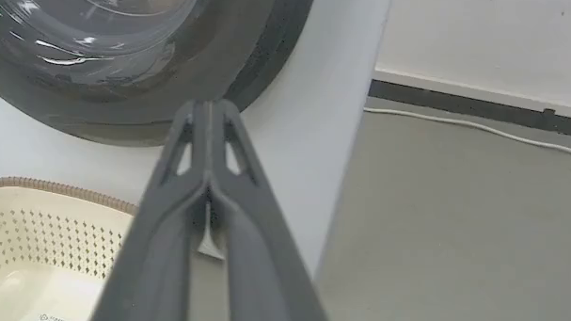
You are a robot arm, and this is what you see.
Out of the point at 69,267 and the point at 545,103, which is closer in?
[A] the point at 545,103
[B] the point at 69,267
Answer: [B]
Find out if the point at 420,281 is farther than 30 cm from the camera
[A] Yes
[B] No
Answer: [A]
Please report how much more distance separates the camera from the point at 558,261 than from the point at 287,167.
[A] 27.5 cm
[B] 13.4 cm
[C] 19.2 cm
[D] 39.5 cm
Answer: [A]
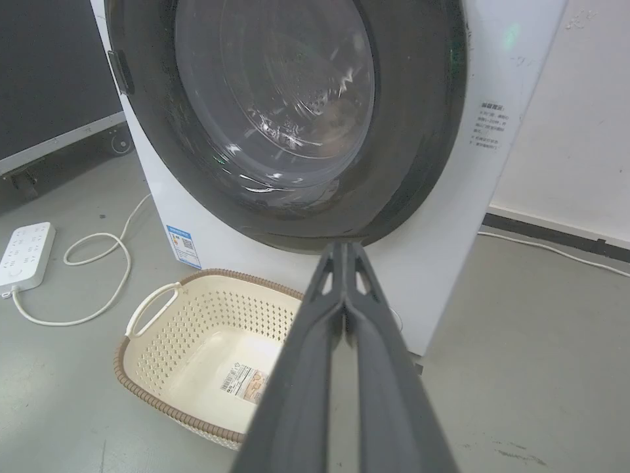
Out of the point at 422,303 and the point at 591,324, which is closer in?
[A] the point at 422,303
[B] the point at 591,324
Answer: [A]
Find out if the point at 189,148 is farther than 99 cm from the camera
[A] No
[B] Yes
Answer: [A]
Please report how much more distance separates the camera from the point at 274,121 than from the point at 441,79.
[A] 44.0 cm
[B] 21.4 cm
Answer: [B]
